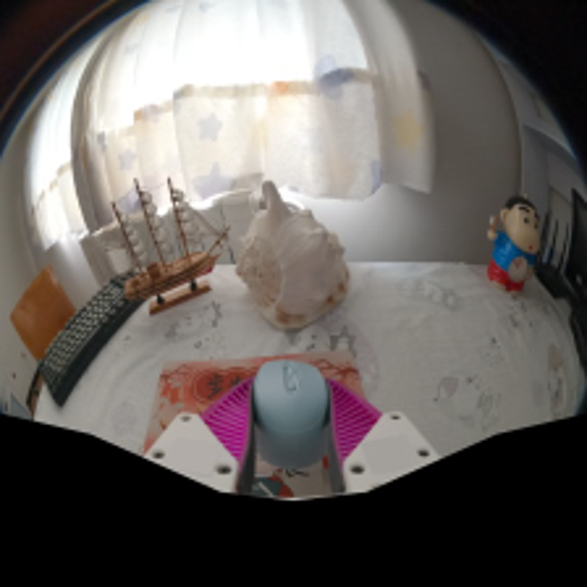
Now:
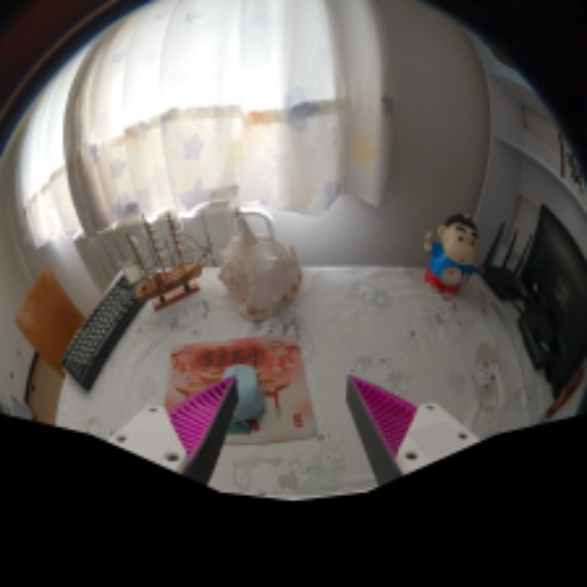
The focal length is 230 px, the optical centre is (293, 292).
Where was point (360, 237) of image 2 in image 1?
[407, 235]
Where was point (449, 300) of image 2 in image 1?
[517, 299]
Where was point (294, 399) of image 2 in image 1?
hidden
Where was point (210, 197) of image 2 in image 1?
[230, 187]
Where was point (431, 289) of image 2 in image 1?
[497, 287]
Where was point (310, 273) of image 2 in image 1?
[359, 270]
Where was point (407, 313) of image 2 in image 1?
[483, 315]
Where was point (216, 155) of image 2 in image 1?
[236, 138]
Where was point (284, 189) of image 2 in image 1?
[319, 170]
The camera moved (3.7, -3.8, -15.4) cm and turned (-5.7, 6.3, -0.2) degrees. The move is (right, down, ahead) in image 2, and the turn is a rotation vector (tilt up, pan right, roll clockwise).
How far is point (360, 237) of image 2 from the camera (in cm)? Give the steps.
In image 1: (407, 235)
Lens distortion: too large to triangulate
Depth ≈ 80.4 cm
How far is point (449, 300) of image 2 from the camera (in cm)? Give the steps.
In image 1: (517, 299)
Lens distortion: too large to triangulate
Depth ≈ 52.2 cm
